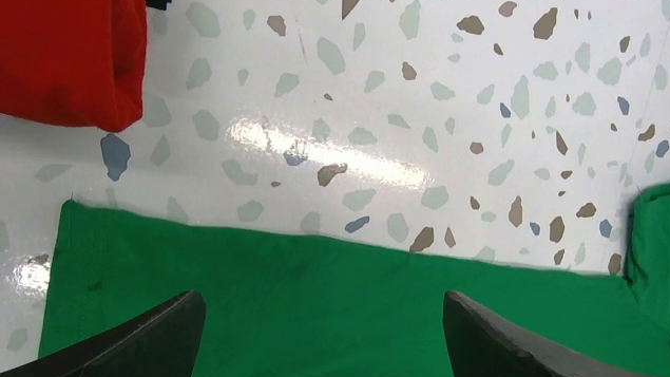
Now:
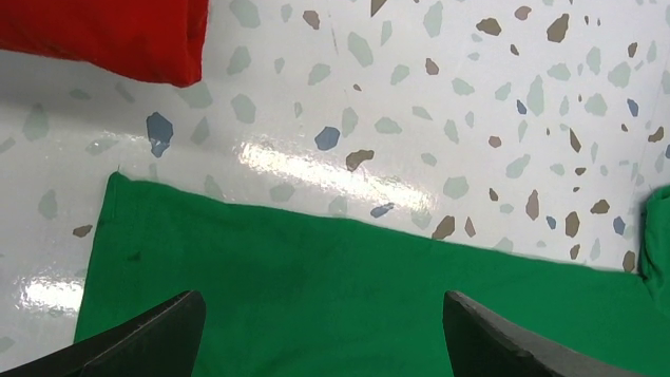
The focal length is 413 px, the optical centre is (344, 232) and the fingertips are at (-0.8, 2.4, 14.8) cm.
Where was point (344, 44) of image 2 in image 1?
[313, 51]
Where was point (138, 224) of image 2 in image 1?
[97, 252]
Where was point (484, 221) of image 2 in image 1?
[465, 230]
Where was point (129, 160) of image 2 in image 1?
[84, 186]
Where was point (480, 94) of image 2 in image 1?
[461, 98]
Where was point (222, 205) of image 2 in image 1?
[185, 228]
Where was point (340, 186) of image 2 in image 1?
[312, 202]
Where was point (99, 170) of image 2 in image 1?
[52, 198]
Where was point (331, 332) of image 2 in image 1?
[306, 349]
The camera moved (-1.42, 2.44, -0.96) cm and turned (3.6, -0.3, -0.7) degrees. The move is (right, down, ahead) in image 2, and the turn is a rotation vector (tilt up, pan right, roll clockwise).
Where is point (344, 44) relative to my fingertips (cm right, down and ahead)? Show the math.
In image 1: (313, 51)
Lens distortion: small
Corrected for the turn = (313, 51) rotated by (-3.6, 0.3, 0.7) degrees = (318, 81)
Parallax in y = 81 - 44 = 37 px
Pixels from centre = 81 - 232 = -151 px
Depth = (focal length * move down - pixels from centre * move ahead) / parallax = (413 * 2.44 - (-151) * (-0.96)) / 37 = (1007.72 - 144.96) / 37 = 862.76 / 37 = 23.3 cm
Right of the camera = (x - centre x) * depth / focal length = (344 - 344) * 23.3 / 413 = 0.0 cm
Down from the camera = (y - centre y) * depth / focal length = (44 - 232) * 23.3 / 413 = -10.6 cm
From the fingertips = (right, down, depth) - fingertips = (0.0, -10.6, 23.3) - (-0.8, 2.4, 14.8) = (0.8, -13.0, 8.5) cm
Would the fingertips close on that exact spot? no
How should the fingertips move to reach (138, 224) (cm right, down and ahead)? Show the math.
In image 1: (97, 252)
Lens distortion: small
Corrected for the turn = (97, 252) rotated by (-3.6, 0.3, 0.7) degrees = (98, 275)
Parallax in y = 275 - 224 = 51 px
Pixels from centre = 275 - 232 = 43 px
Depth = (focal length * move down - pixels from centre * move ahead) / parallax = (413 * 2.44 - 43 * (-0.96)) / 51 = (1007.72 - (-41.28)) / 51 = 1049 / 51 = 20.6 cm
Right of the camera = (x - centre x) * depth / focal length = (138 - 344) * 20.6 / 413 = -10.3 cm
Down from the camera = (y - centre y) * depth / focal length = (224 - 232) * 20.6 / 413 = -0.4 cm
From the fingertips = (right, down, depth) - fingertips = (-10.3, -0.4, 20.6) - (-0.8, 2.4, 14.8) = (-9.5, -2.8, 5.8) cm
Would the fingertips close on that exact spot? no
